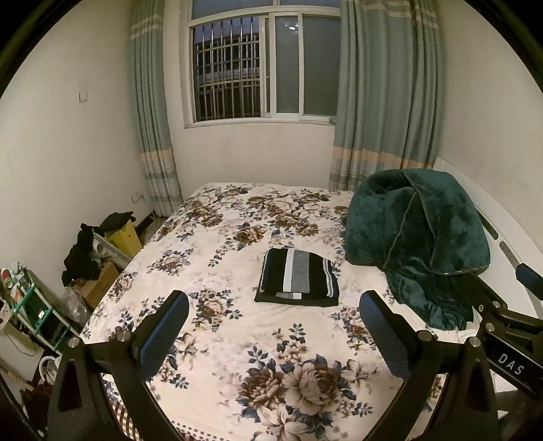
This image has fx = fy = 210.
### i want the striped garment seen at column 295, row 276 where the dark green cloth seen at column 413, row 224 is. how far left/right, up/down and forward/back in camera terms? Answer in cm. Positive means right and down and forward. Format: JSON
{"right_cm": 54.1, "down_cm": -19.7, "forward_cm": 2.5}

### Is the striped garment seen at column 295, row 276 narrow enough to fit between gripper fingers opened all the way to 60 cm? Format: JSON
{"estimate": true}

